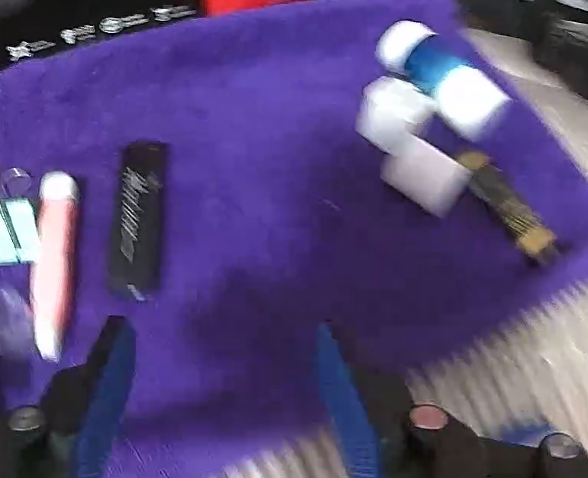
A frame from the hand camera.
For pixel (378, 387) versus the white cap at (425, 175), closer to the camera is pixel (378, 387).
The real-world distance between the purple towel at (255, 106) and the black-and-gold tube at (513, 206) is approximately 15.1 cm.
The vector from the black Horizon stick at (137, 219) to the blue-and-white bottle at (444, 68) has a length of 18.5 cm.
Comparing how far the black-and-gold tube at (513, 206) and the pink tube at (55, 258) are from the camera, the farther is the black-and-gold tube.
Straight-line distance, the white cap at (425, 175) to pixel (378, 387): 14.7 cm.
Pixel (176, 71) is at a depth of 24.6 cm.
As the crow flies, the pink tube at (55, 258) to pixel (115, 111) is 9.6 cm.
